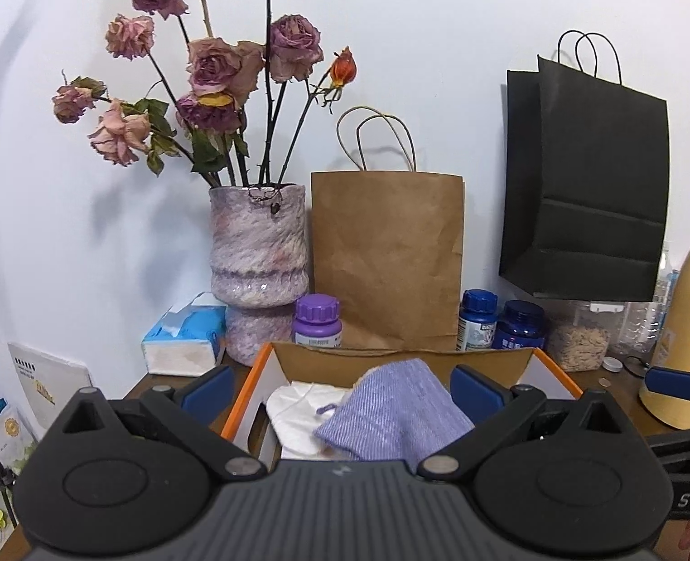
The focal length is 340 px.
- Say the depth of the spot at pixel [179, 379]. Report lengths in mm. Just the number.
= 393
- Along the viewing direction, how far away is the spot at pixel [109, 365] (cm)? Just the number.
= 60.6
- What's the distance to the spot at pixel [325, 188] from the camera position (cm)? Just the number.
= 43.4
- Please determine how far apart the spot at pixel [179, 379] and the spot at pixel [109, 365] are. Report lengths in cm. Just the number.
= 38.1
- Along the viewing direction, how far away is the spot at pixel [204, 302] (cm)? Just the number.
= 50.2
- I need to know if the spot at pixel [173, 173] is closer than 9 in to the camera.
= no
